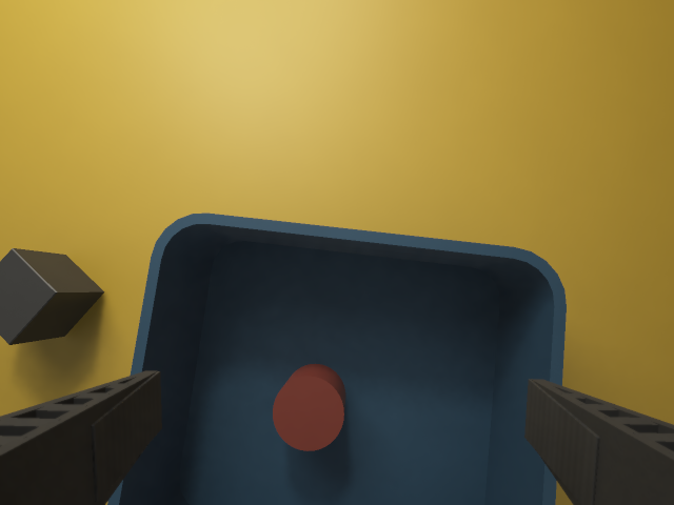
Of the bin at (388, 347) and the cylinder at (310, 407), which one is farther from the camera?

The bin is farther.

If you measured straight from the cylinder at (310, 407) to the block at (42, 296) with a ruler, what would you get?

7.7 inches or so.

Is it the case that the block at (42, 296) is closer to the camera than pixel (504, 67)?

Yes.

What's the range from the camera to pixel (451, 65)?

It's 11.4 inches away.

